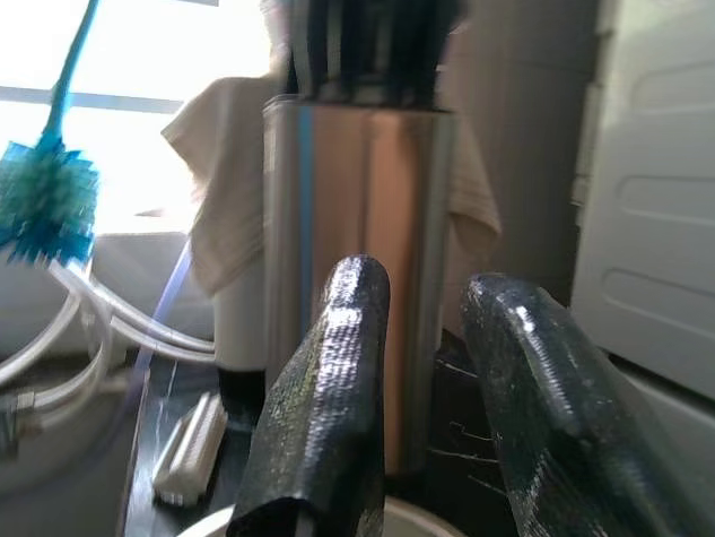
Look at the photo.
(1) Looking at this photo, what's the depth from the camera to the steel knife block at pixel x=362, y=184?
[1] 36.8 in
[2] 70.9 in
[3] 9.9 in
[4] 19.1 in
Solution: [3] 9.9 in
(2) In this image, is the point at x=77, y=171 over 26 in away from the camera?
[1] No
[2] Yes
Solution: [1] No
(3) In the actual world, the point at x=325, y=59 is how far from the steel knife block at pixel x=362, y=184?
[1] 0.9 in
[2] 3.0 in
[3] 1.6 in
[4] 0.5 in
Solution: [2] 3.0 in
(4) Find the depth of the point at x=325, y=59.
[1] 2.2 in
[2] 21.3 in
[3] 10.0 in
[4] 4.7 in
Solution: [3] 10.0 in
